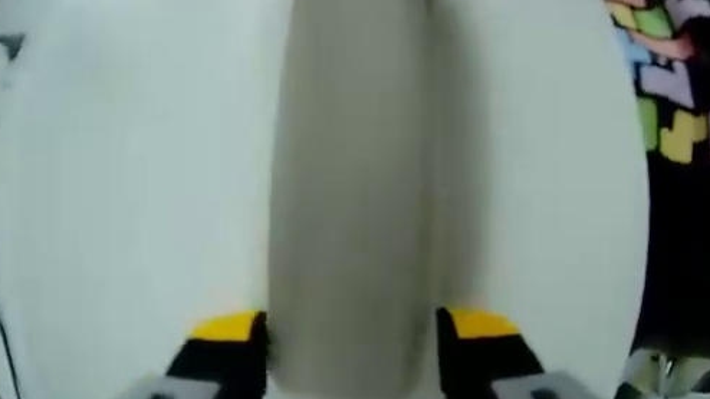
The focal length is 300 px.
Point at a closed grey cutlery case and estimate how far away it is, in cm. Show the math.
Pixel: (349, 148)
Edge pixels: (273, 157), (431, 157)
Size in the image = 431 - 273 = 158 px
Physical size: about 5.4 cm
Depth = focal length * physical size / size in the image = 300 * 5.4 / 158 = 10.3 cm
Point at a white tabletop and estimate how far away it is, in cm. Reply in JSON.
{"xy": [117, 155], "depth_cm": 12.7}
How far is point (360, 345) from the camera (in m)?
0.086
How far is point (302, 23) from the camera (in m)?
0.106
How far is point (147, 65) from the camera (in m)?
0.134
